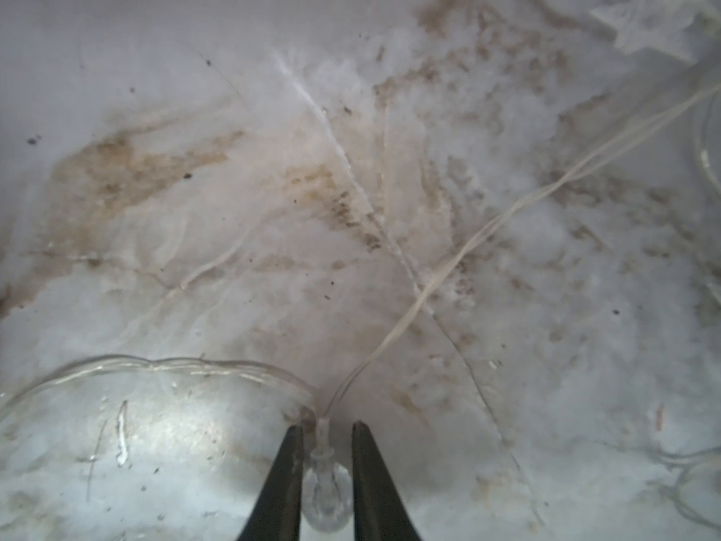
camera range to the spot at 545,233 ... 10.4 centimetres
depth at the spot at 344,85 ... 9.0 centimetres
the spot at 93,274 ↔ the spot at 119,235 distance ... 1.4 centimetres
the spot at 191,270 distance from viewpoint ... 8.7 centimetres
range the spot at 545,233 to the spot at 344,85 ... 7.6 centimetres
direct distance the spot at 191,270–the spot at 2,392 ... 6.7 centimetres
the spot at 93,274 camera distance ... 8.2 centimetres
